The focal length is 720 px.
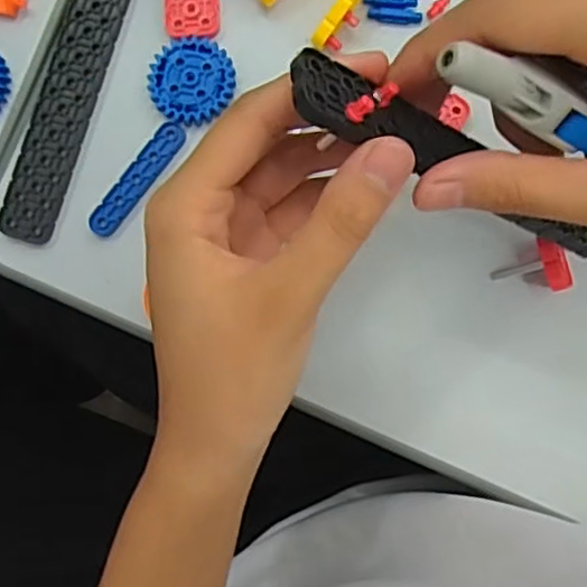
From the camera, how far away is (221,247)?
9.35 inches

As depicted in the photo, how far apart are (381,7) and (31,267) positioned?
7.89 inches

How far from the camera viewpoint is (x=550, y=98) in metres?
0.20

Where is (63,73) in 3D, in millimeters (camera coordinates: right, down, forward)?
(-108, -103, 332)

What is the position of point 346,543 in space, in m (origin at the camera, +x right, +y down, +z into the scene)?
(0.027, 0.126, 0.368)

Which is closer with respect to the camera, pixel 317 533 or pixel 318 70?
pixel 318 70

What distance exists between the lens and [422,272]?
1.057 feet

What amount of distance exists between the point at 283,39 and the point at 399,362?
0.16 m

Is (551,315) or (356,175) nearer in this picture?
(356,175)

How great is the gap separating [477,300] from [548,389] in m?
0.05

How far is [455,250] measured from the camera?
32.1 centimetres

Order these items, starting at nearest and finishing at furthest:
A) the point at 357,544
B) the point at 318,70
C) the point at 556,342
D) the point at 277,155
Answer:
the point at 318,70 < the point at 277,155 < the point at 556,342 < the point at 357,544

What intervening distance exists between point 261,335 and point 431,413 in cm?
12.3

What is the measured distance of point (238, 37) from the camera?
1.082 ft

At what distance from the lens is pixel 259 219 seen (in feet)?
0.89

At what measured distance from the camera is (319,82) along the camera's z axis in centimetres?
20.9

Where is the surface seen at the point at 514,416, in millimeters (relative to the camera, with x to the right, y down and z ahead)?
(96, 53, 314)

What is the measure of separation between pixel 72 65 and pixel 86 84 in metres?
0.01

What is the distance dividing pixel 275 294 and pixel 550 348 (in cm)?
15.1

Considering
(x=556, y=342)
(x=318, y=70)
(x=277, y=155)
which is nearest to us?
(x=318, y=70)

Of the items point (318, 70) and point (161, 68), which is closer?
point (318, 70)

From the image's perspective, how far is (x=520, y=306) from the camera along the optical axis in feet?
1.04

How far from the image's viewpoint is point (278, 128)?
0.23m
